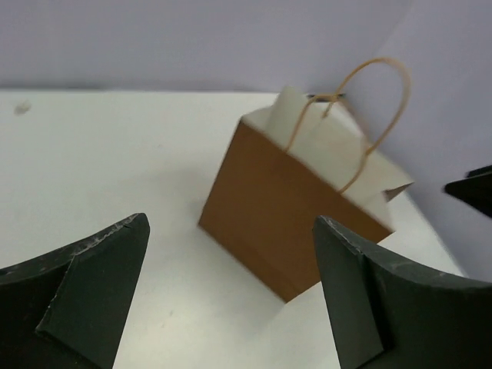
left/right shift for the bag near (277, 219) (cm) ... 5.4 to the right
